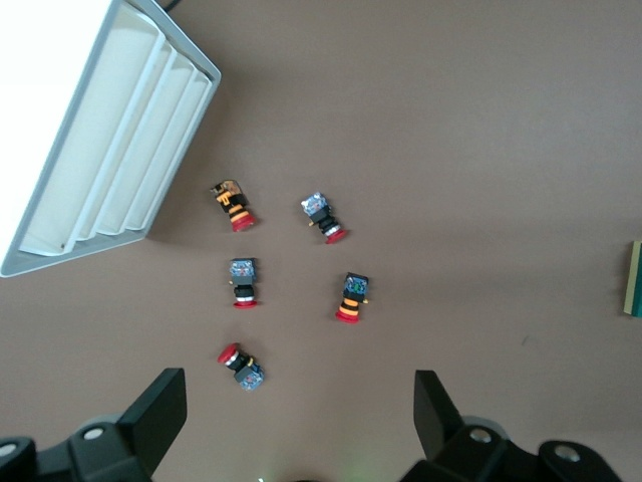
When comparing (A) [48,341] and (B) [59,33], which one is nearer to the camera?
(B) [59,33]

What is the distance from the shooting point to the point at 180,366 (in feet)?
2.181

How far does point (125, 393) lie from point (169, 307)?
0.583 feet

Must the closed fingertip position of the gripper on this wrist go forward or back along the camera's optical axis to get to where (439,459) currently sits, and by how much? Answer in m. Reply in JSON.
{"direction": "back", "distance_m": 0.069}

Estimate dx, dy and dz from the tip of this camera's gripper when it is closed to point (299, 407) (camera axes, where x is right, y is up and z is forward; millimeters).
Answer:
(-33, -219, 510)

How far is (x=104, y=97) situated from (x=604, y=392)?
2.784 feet

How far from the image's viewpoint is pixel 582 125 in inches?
23.52

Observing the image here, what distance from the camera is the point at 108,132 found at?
0.390 meters

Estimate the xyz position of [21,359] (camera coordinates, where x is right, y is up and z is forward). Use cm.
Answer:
(-52.3, -19.8, 66.6)

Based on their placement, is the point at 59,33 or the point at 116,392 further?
the point at 116,392

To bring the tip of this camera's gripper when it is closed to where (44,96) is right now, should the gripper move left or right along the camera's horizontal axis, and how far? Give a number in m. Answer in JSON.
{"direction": "left", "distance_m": 0.223}

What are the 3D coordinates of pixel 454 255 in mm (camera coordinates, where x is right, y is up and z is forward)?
(212, -17, 631)

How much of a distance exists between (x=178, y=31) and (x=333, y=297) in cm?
42.6

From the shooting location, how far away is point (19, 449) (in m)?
0.100

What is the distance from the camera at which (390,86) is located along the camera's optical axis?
1.942ft

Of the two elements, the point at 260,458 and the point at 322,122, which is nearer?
the point at 322,122

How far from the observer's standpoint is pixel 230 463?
2.271 ft

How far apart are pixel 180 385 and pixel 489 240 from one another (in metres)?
0.581

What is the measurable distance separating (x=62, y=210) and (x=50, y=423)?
51.2cm

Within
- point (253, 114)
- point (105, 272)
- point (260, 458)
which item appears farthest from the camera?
point (260, 458)

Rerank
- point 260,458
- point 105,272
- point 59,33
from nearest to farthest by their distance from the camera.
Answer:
point 59,33, point 105,272, point 260,458

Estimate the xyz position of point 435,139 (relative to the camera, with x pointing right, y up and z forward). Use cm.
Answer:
(17.4, 16.5, 60.3)

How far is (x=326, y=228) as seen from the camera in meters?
0.598

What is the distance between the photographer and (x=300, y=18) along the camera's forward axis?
0.578m

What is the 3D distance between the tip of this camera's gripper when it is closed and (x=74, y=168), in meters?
0.338

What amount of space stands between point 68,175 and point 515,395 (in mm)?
725

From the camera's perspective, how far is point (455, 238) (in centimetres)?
62.7
